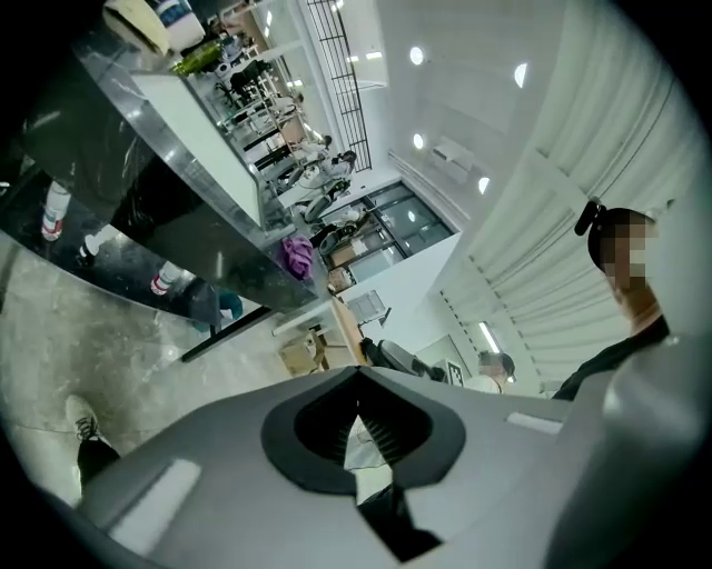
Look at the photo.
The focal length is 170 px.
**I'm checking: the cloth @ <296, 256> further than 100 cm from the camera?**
No.

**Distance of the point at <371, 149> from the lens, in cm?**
545.0

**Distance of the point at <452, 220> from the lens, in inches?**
188.2

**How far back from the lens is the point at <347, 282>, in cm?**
480.8

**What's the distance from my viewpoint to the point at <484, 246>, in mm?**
2065

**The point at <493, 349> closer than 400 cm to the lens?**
Yes.

